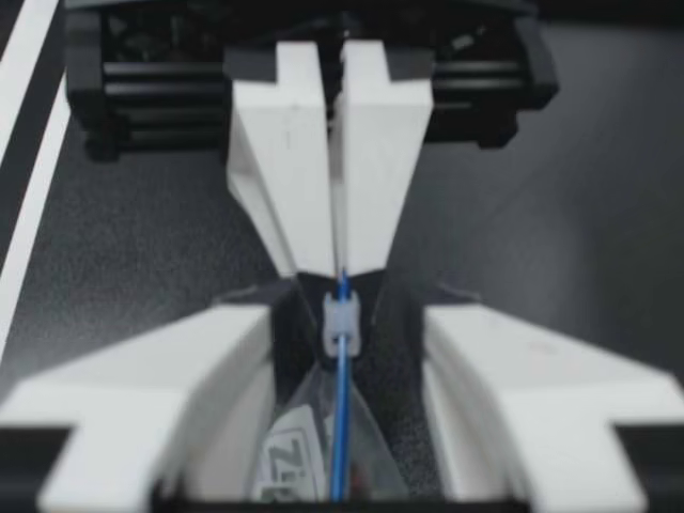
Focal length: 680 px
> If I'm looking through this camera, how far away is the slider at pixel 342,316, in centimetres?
Depth: 15.7 centimetres.
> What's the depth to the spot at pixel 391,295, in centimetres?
Around 28.9 centimetres.
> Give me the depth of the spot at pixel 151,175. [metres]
I'd say 0.308 metres.
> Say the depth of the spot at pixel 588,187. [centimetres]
Roughly 33.2 centimetres from the viewpoint.
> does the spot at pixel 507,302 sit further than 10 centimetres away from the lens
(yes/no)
yes
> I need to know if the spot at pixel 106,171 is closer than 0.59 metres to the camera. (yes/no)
yes
